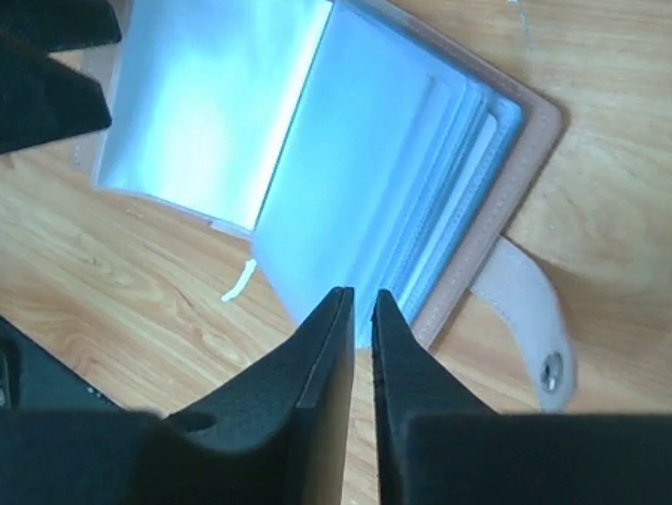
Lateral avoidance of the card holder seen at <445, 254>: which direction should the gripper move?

left

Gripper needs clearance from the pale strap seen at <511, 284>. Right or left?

left

